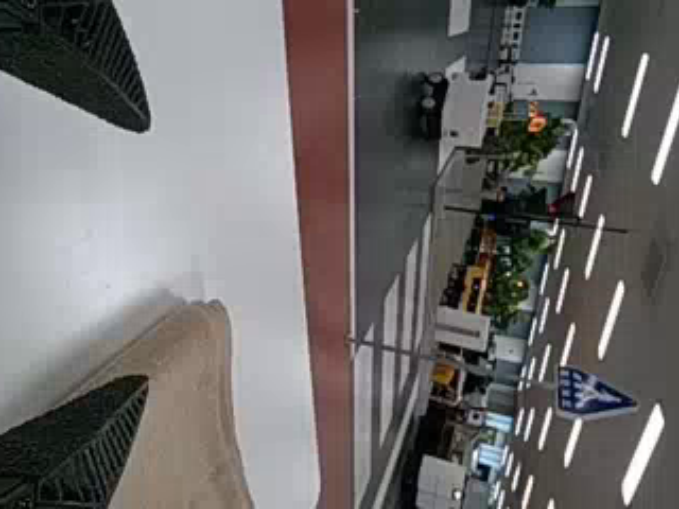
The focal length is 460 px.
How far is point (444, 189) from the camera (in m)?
7.023
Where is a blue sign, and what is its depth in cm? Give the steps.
Position in the image: (588, 399)
Edge pixels: (556, 393), (622, 393)
Apparent size = 622 - 556 = 66 px
True size ≈ 41.2 cm
Distance = focal length × true size / apparent size = 460 × 41.2 / 66 = 287.2 cm
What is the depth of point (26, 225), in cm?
24.8
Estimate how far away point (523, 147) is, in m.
8.284
